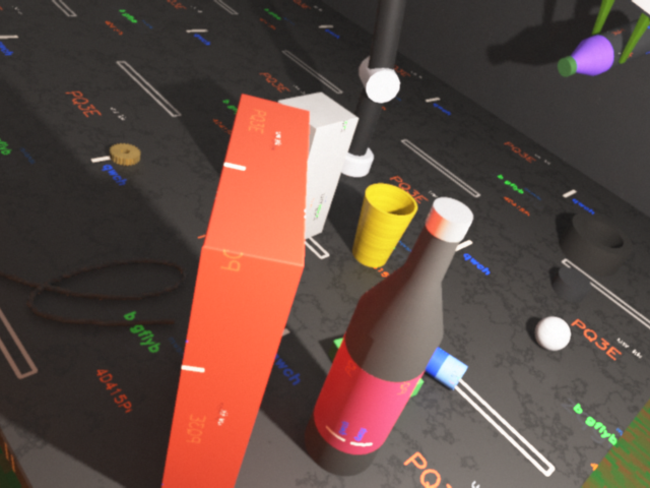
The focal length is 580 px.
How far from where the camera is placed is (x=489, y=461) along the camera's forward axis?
2.045 feet

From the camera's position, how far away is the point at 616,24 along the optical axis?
1132 millimetres

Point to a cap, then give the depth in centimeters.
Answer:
(571, 285), 87.5 centimeters

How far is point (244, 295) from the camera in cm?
34.9

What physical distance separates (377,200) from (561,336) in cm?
30.7

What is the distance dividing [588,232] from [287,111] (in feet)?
2.460

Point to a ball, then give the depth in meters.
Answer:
(553, 333), 0.757 meters

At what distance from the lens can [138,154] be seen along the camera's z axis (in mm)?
869

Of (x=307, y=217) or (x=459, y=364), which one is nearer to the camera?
(x=459, y=364)

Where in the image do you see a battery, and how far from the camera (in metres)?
[445, 368], 0.672 metres

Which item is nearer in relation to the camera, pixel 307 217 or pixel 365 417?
pixel 365 417

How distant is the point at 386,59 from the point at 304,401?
0.524 m

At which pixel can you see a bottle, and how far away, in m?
[385, 350], 0.456 m

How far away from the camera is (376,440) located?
0.537 metres

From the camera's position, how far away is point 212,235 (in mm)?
334

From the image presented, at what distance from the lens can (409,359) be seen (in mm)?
459

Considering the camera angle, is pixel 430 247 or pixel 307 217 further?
pixel 307 217

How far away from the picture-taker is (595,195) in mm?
1194

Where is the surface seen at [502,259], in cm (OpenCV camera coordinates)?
(28.5, 2.5, 92.4)

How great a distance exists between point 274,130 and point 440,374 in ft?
1.226

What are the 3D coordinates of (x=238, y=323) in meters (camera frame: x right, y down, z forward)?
(-0.053, 0.049, 0.364)
